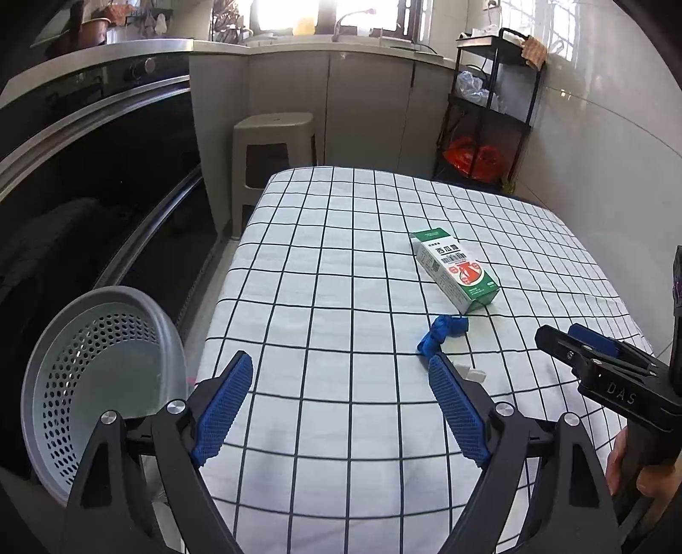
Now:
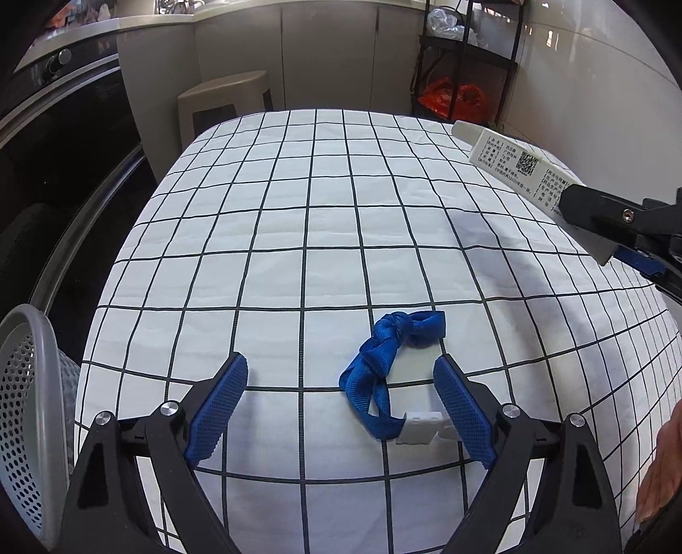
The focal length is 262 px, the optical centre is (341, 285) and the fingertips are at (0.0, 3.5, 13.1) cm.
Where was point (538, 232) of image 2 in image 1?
[529, 277]
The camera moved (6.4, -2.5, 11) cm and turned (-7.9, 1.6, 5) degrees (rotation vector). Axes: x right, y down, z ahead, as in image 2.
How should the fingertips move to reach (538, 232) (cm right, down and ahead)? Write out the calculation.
Same point in image 1: (529, 277)
Lens distortion: too large to triangulate
Depth: about 20.1 cm
Right of the camera: about 19.5 cm
Down from the camera: about -5.2 cm
Offset = (right, down, depth) - fingertips = (19.5, -5.2, 20.1) - (0.0, 3.5, 13.1) = (19.5, -8.7, 7.0) cm
Between the fingers? no
